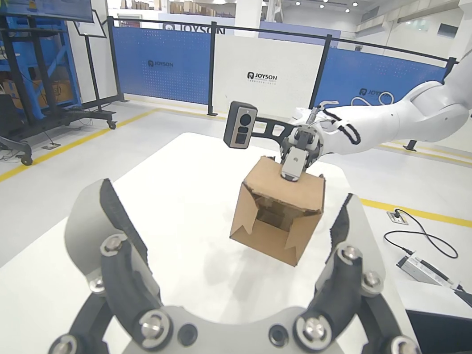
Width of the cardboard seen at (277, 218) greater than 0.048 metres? yes
